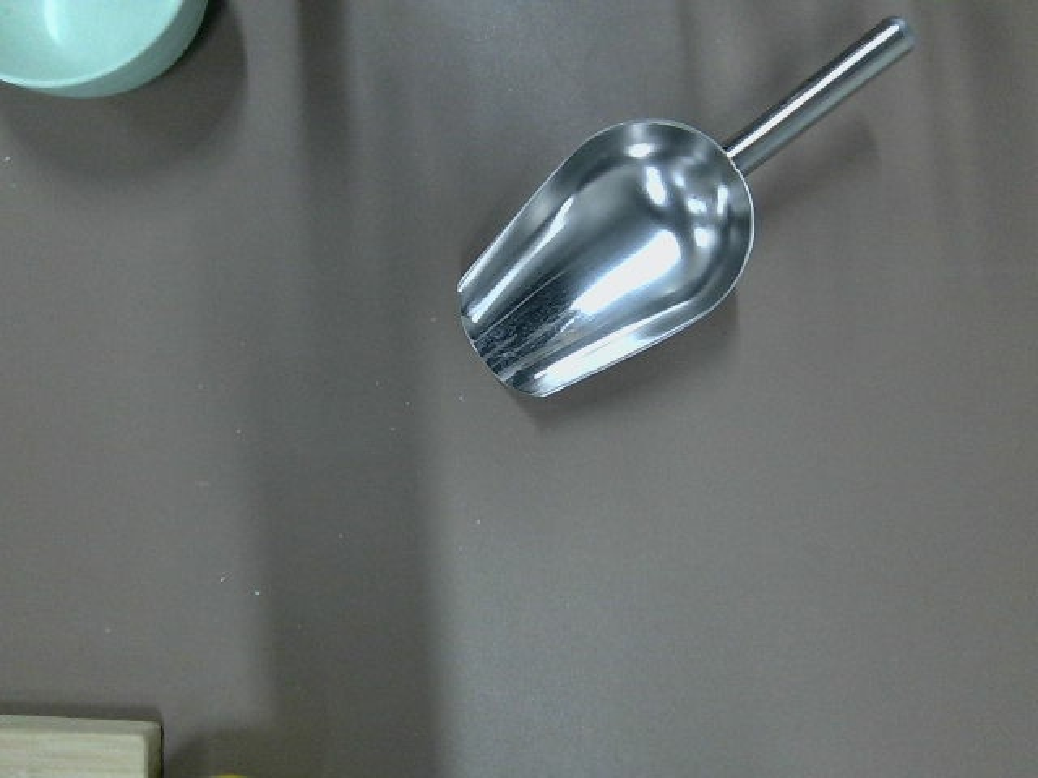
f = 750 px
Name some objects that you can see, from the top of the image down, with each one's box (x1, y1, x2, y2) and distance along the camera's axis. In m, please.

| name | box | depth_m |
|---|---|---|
| mint green bowl | [0, 0, 206, 97] | 0.383 |
| metal scoop | [457, 18, 915, 397] | 0.354 |
| light wooden block | [0, 715, 161, 778] | 0.366 |

